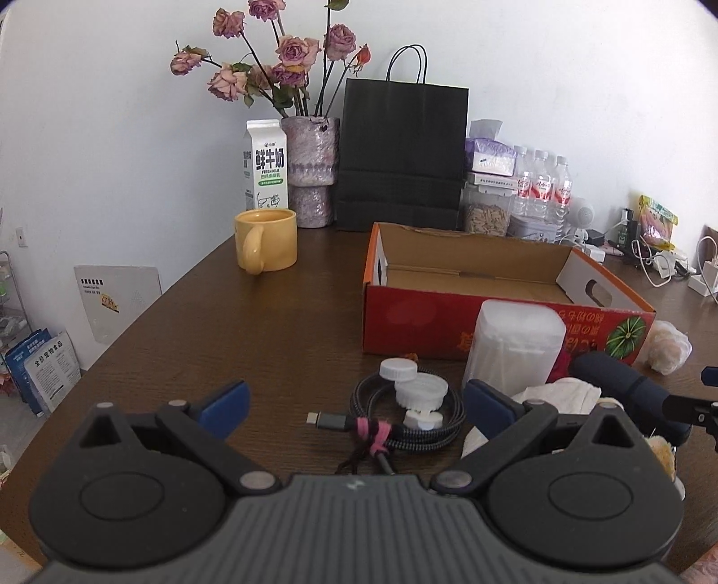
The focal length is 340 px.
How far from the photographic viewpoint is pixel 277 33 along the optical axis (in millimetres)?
590

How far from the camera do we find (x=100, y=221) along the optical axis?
818mm

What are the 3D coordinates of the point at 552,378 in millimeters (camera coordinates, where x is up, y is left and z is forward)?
(-67, -168, 246)

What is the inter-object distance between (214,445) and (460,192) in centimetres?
70.6

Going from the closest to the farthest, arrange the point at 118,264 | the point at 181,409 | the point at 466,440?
the point at 181,409 → the point at 466,440 → the point at 118,264

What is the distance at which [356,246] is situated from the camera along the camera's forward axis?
60.6 cm

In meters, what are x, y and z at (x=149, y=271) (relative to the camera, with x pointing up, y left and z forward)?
(0.086, 0.636, 0.887)

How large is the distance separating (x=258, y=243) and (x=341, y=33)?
1.373ft

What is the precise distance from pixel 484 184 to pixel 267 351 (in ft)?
1.715

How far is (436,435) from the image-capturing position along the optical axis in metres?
0.208

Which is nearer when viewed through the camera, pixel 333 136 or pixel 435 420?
pixel 435 420

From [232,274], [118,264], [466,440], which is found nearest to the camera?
[466,440]

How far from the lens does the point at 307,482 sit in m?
0.058

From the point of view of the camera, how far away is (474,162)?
0.597m

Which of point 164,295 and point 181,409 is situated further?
point 164,295

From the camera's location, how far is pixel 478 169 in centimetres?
60.2

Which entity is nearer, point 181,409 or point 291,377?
point 181,409

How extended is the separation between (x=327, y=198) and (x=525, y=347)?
57.5 cm

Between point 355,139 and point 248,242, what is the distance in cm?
35.0

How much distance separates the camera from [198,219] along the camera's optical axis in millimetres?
813

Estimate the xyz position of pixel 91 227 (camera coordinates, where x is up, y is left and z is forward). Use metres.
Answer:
(0.237, 0.867, 0.826)

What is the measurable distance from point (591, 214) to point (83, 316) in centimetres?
171.1

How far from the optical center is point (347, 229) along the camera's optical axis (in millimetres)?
701
